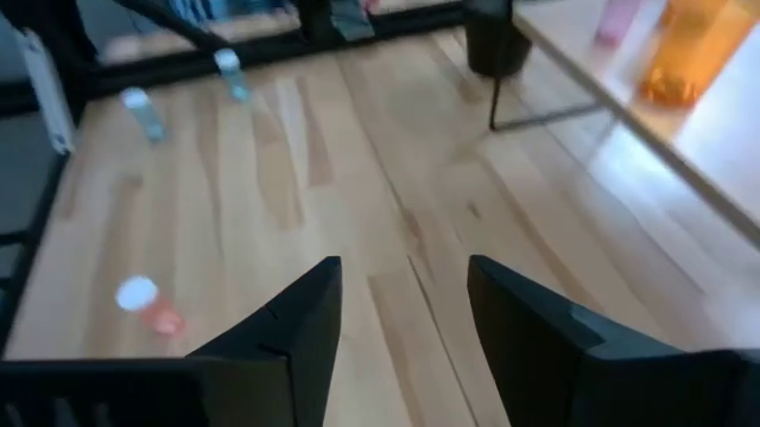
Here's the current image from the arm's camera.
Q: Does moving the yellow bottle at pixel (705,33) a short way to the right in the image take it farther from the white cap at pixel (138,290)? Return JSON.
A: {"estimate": "yes"}
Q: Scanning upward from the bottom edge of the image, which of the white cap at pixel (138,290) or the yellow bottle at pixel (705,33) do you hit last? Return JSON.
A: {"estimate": "the yellow bottle"}
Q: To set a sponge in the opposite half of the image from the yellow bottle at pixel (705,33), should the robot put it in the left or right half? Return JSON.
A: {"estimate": "left"}
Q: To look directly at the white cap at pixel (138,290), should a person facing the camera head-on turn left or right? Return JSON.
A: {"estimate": "right"}
